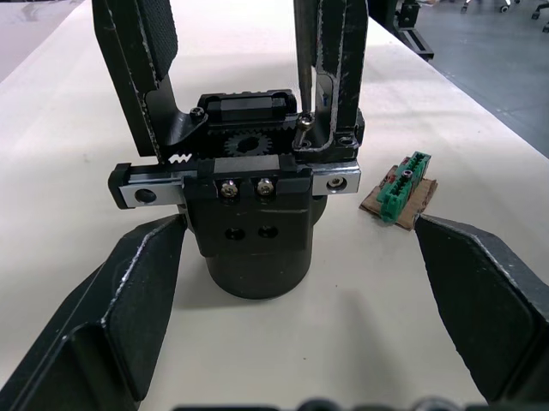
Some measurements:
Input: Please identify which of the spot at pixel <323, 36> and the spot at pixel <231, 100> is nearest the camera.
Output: the spot at pixel <323, 36>
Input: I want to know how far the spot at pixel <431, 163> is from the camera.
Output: 19.8 cm
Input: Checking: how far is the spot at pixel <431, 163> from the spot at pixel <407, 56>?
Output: 17.1 cm
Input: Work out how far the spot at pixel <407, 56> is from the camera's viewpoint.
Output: 31.8 cm
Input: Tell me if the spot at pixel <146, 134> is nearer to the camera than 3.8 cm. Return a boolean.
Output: false
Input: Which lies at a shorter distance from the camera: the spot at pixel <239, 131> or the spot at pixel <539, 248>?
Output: the spot at pixel <239, 131>
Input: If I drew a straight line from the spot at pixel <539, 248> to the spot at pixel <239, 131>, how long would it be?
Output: 14.4 cm
